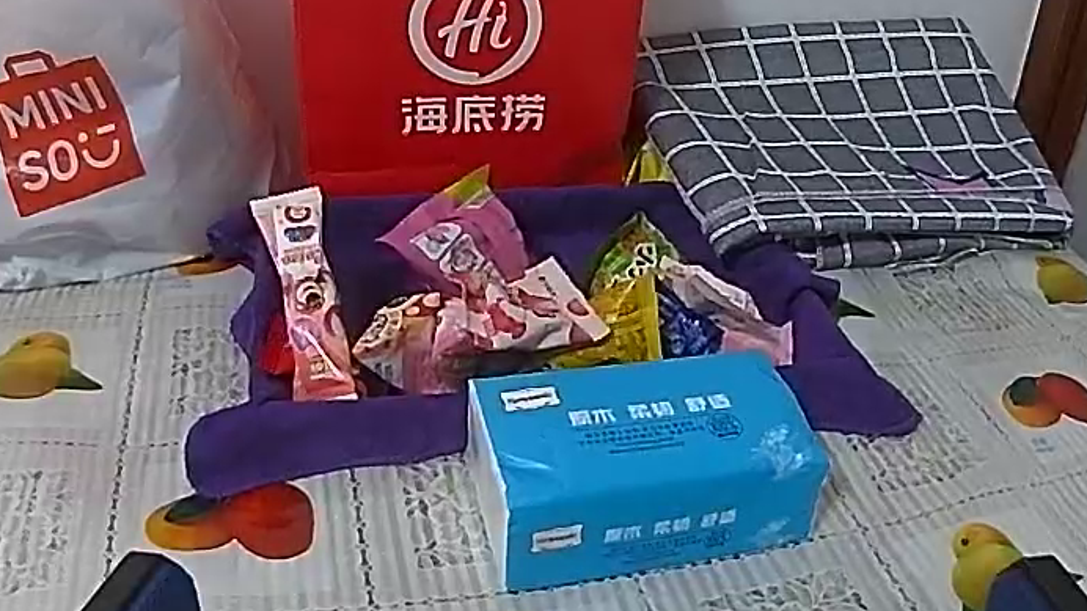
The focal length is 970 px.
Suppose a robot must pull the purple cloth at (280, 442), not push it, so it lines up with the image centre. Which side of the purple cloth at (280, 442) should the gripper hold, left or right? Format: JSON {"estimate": "right"}
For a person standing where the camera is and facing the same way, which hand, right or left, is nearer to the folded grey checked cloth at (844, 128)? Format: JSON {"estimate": "right"}
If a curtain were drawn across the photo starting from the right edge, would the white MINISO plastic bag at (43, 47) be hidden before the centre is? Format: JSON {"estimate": "no"}
